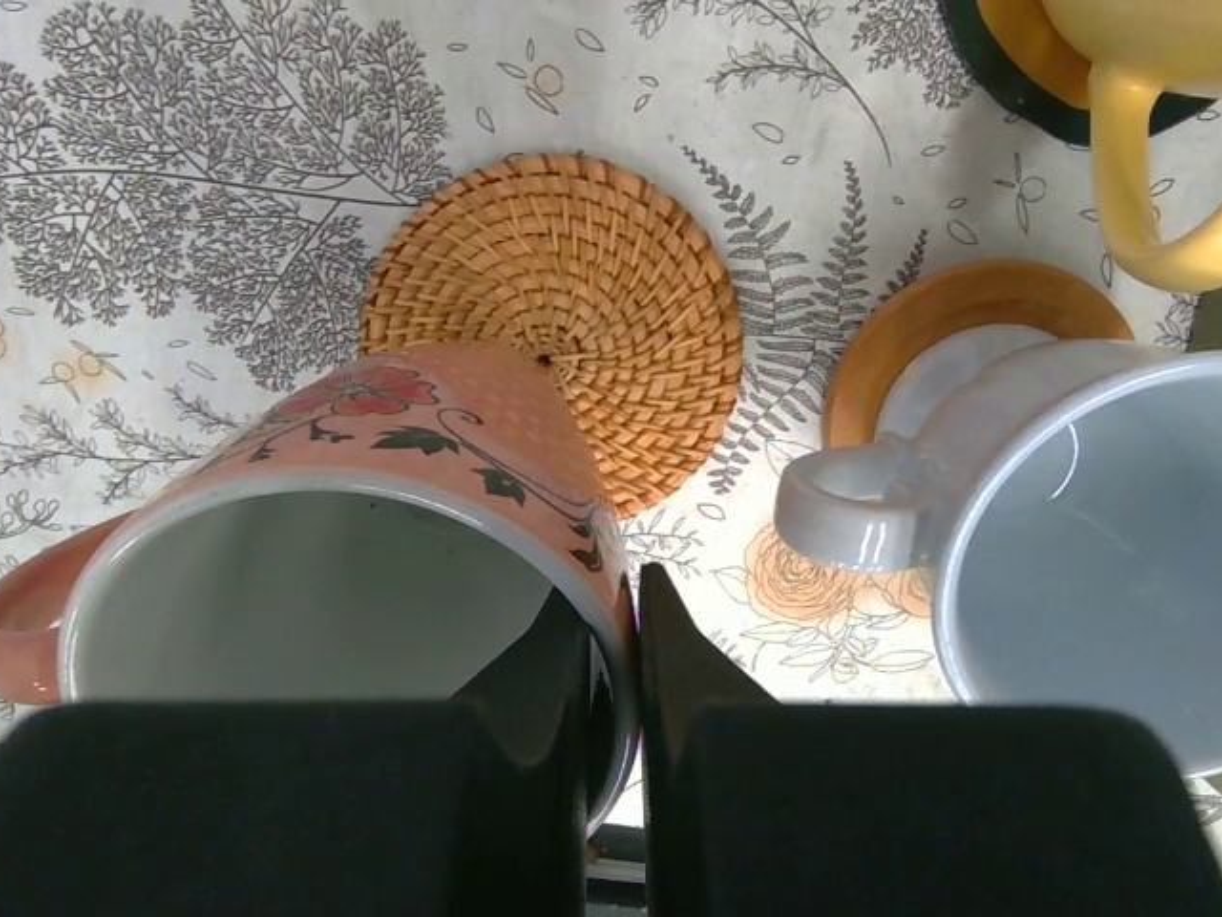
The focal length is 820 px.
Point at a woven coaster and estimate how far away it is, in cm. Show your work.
Pixel: (554, 262)
Opposite edges: (421, 211), (731, 410)
Size in the image = sqrt((731 - 421)**2 + (410 - 211)**2) = 368 px
Physical size ~ 10.1 cm
Distance = focal length * physical size / size in the image = 820 * 10.1 / 368 = 22.5 cm
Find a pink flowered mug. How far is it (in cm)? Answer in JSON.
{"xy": [335, 568], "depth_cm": 16.7}
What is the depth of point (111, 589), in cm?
11.1
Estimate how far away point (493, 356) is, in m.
0.199
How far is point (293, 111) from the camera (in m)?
0.214
